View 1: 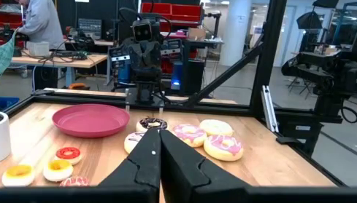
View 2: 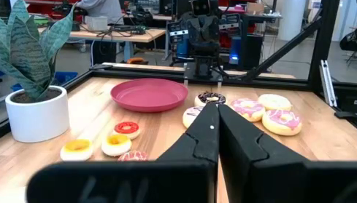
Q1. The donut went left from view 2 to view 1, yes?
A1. yes

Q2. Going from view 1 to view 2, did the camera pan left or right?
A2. left

